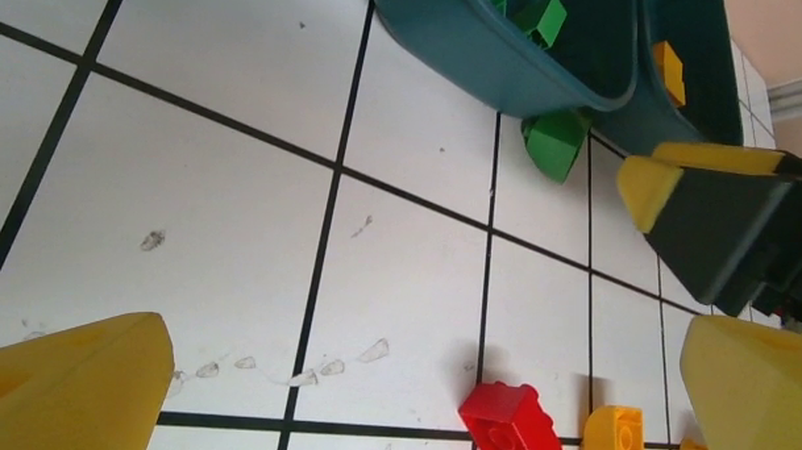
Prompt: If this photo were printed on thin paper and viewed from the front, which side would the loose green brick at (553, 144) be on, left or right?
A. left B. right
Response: B

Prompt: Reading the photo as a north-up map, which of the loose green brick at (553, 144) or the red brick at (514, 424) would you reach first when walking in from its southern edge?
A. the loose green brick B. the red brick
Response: B

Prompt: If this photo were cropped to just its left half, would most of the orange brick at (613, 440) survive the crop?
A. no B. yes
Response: A

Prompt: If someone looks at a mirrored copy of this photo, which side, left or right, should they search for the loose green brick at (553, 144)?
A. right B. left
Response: B

